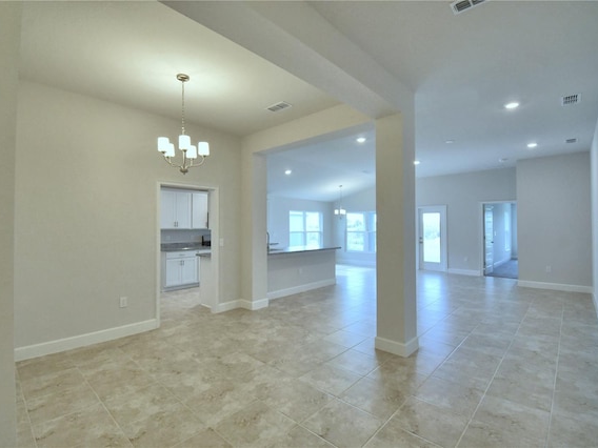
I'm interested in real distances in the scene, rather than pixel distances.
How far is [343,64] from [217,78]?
1.41 metres

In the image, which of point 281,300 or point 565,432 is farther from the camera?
point 281,300

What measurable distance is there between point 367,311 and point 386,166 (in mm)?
2510

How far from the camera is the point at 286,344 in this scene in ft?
11.2

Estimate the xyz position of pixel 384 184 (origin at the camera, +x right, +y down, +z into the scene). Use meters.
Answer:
(0.93, -0.43, 3.23)

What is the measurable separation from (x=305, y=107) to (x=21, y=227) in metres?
3.38

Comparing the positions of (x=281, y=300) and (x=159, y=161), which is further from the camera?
(x=281, y=300)

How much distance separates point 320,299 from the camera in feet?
18.2

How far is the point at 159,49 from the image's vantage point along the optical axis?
2528 mm

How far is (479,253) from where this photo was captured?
26.0ft

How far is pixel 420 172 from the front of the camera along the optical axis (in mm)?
8386

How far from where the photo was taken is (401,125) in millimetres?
3107

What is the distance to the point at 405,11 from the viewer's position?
6.73 ft

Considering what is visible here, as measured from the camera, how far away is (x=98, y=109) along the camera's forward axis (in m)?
3.55

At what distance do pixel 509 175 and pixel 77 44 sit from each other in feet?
28.8

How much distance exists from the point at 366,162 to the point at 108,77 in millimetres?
5694

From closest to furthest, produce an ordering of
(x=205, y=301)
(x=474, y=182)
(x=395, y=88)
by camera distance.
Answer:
(x=395, y=88) < (x=205, y=301) < (x=474, y=182)

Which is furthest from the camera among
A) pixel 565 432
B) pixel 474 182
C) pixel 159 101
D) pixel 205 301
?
pixel 474 182

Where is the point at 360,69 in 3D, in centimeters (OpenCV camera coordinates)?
(51, -129, 249)

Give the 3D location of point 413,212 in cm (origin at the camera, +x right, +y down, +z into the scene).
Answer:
(124, -12, 325)

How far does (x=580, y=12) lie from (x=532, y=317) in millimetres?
3883

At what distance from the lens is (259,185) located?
502cm

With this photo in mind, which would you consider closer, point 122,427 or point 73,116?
point 122,427
